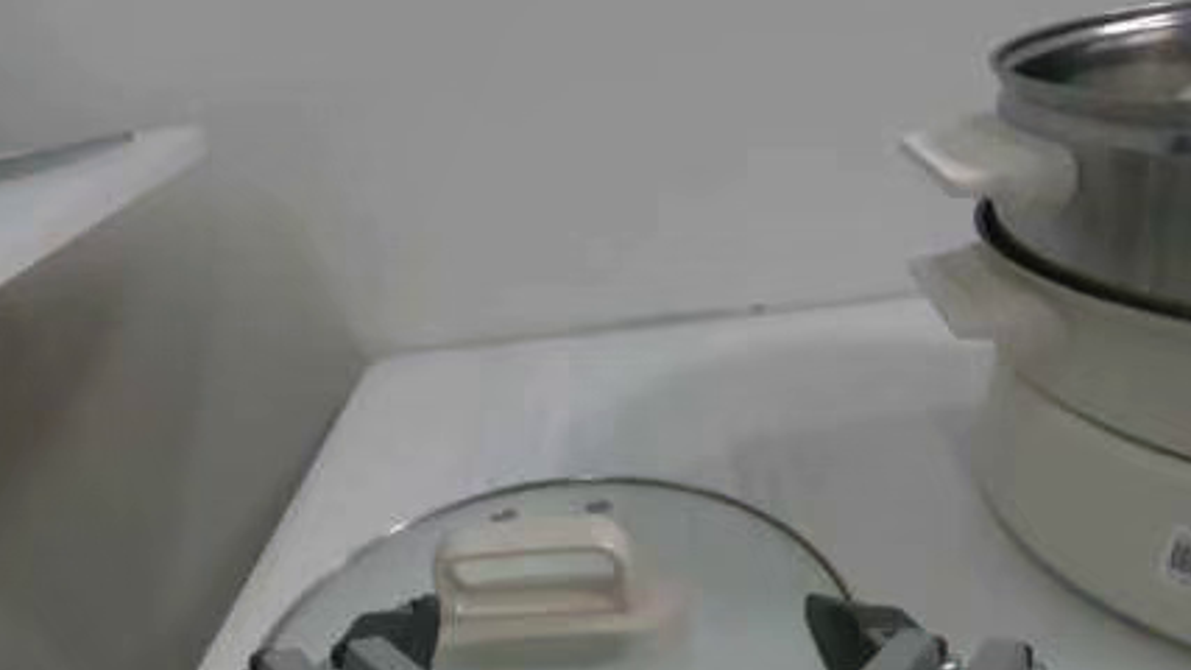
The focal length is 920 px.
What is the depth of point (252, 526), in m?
0.832
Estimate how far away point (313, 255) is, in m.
0.723
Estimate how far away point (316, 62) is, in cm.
65.6
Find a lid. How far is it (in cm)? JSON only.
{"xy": [620, 590], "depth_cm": 39.0}
